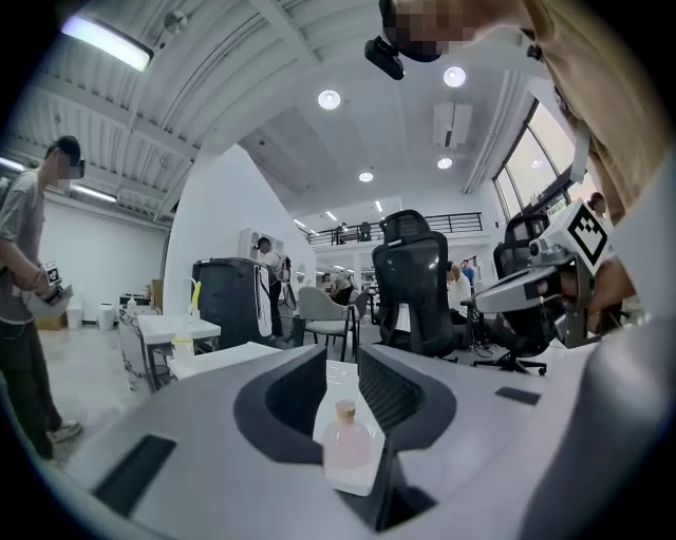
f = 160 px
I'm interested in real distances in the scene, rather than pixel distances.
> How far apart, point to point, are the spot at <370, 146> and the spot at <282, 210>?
3.57 metres
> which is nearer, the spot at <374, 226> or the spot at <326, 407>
The spot at <326, 407>
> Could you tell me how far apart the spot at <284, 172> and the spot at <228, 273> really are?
5.93 metres
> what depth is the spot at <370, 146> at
4.40 metres
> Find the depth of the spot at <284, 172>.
5.58 metres
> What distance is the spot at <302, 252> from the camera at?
4.39 metres
